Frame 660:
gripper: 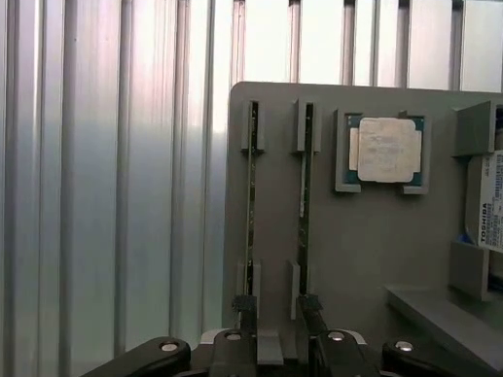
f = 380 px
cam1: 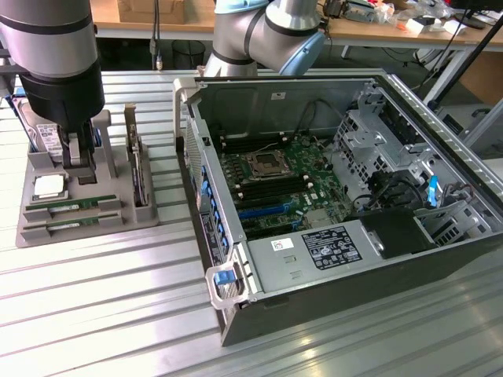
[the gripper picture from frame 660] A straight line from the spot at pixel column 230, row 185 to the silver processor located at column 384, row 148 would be 10.8 centimeters long.
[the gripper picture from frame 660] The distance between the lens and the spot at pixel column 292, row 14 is 28.1 centimeters.
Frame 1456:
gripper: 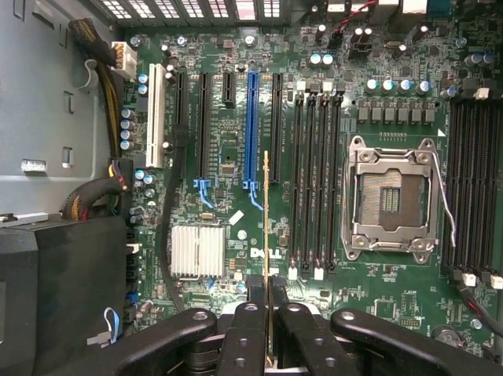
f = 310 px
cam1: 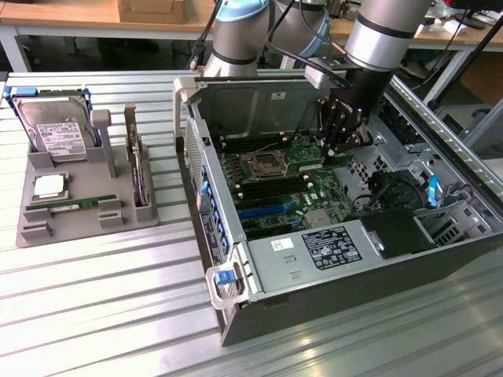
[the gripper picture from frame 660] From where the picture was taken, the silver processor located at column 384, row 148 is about 25.7 centimeters away.
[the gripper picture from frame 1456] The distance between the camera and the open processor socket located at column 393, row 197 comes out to 25.2 centimeters.
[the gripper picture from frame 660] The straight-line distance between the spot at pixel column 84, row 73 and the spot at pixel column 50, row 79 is 2.5 centimeters.
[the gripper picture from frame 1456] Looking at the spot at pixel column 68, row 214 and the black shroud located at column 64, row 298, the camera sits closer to the black shroud located at column 64, row 298.
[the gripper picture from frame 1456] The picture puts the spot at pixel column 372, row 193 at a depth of 25.3 centimeters.
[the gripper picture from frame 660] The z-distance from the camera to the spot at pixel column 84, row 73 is 27.4 centimeters.
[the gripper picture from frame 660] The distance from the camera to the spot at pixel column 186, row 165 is 27.6 centimeters.
